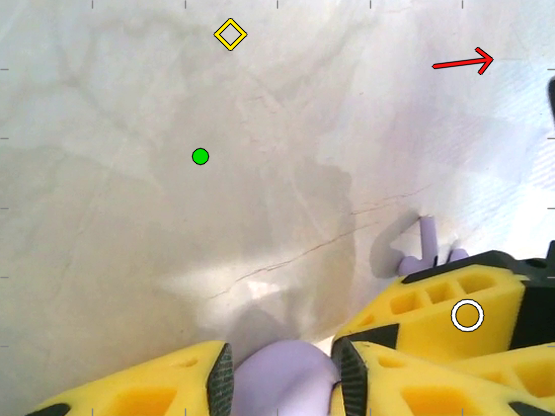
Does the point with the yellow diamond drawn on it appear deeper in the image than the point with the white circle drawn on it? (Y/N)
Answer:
N.
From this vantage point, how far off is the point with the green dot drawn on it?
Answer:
79 mm.
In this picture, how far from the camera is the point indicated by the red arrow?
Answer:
165 mm.
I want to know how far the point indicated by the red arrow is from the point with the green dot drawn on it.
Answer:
146 mm.
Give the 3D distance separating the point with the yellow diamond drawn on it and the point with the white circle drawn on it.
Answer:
104 mm.
